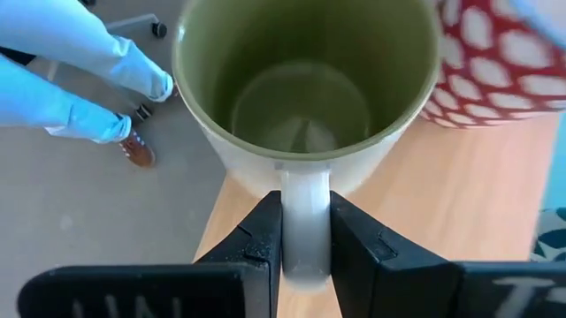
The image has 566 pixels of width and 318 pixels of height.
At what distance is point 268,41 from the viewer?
0.140m

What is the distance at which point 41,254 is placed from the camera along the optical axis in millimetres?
963

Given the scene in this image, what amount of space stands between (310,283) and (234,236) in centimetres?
3.3

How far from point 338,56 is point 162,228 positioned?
3.253 feet

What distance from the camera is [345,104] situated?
0.150 meters

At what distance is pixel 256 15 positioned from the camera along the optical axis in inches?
4.98

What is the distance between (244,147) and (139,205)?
3.434ft

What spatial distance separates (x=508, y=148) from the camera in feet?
0.580

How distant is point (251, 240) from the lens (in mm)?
67

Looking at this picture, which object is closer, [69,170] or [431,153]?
[431,153]

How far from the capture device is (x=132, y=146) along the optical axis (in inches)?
39.63

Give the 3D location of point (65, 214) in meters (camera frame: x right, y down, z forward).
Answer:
(-0.754, 0.194, 0.990)

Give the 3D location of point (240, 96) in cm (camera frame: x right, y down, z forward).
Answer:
(-2.1, -3.3, 15.0)

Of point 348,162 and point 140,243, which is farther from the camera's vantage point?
point 140,243

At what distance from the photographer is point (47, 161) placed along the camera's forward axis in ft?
3.369

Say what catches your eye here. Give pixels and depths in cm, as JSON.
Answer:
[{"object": "red-and-white patterned mug", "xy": [491, 61], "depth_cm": 11.4}]

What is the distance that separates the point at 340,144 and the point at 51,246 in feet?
3.929

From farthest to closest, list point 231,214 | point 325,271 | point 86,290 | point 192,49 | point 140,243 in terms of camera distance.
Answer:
point 140,243
point 231,214
point 192,49
point 325,271
point 86,290
